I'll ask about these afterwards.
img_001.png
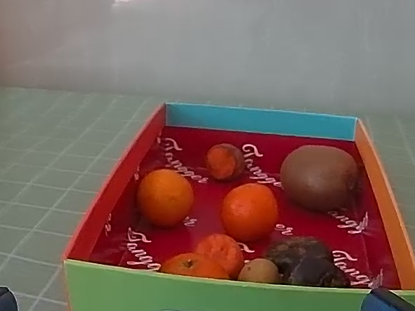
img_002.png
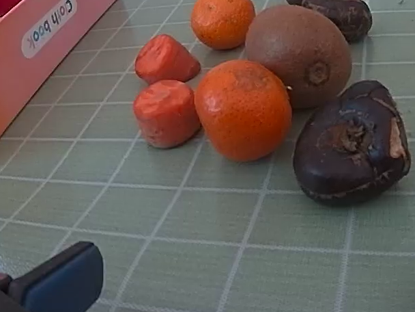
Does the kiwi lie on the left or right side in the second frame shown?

right

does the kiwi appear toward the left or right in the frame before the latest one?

right

